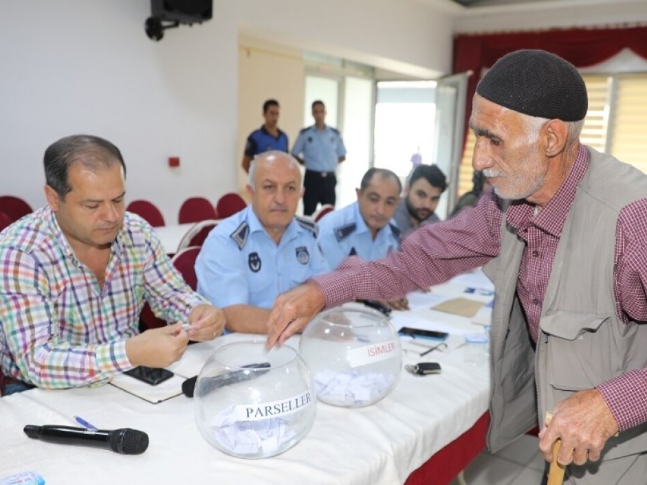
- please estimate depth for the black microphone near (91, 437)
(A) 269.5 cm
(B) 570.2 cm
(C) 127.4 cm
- (C)
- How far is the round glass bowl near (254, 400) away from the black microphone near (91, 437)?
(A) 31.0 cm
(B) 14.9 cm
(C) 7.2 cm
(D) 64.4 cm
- (A)
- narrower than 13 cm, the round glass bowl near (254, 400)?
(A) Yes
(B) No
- (B)
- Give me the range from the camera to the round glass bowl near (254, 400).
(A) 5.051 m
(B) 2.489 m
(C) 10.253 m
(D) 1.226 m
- (D)
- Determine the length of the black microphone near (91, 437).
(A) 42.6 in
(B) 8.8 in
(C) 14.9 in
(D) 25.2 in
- (B)
